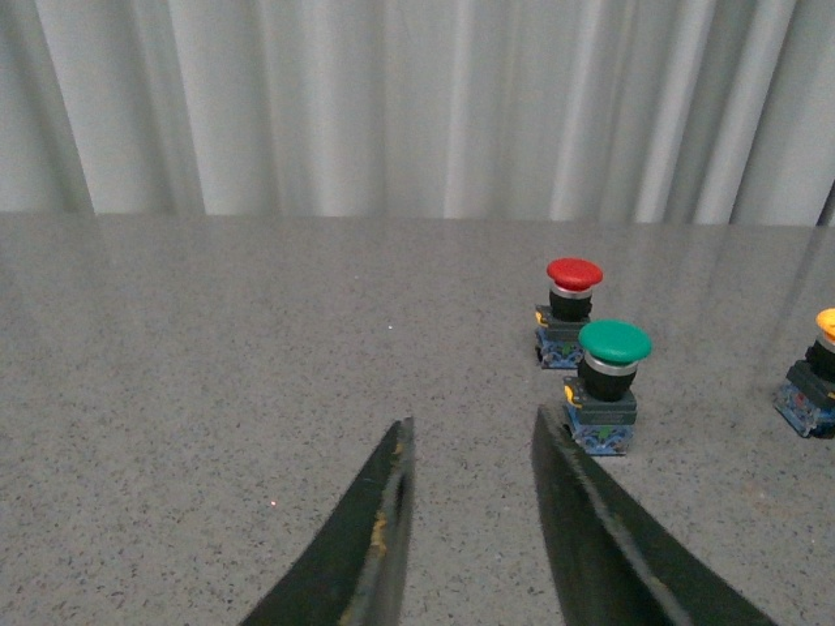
**Depth reading at the yellow button seen at 825,318 in millimeters? Roughly is fine. Number only.**
297

**Where's the yellow button seen at 825,318 relative to the claw, left or right?**
right

